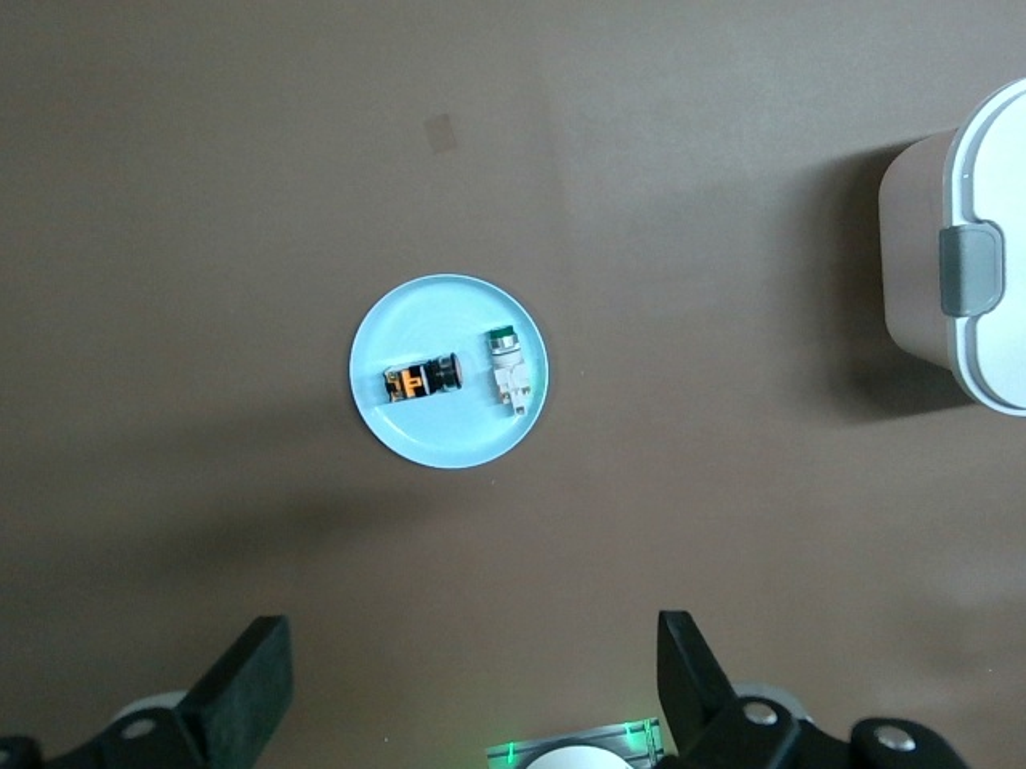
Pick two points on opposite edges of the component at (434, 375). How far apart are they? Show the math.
True size ≈ 7.2 cm
Opposite edges: (386, 388), (461, 369)
Size in pixels = √((461 − 386)² + (388 − 369)²) = 77 px
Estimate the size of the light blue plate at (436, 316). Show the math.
True size ≈ 18.6 cm
Opposite edges: (350, 370), (547, 370)
Size in pixels = 547 − 350 = 197 px
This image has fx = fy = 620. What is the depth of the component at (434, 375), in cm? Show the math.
Depth = focal length × true size / size in pixels = 620 × 7.2 / 77 = 58.0 cm
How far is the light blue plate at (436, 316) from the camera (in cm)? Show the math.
Depth = focal length × true size / size in pixels = 620 × 18.6 / 197 = 58.5 cm
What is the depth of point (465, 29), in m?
0.532
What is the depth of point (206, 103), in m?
0.542
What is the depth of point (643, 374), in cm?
60.0
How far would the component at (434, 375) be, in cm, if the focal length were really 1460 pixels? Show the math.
Depth = focal length × true size / size in pixels = 1460 × 7.2 / 77 = 136.5 cm
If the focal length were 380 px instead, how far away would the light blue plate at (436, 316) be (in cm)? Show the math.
Depth = focal length × true size / size in pixels = 380 × 18.6 / 197 = 35.9 cm
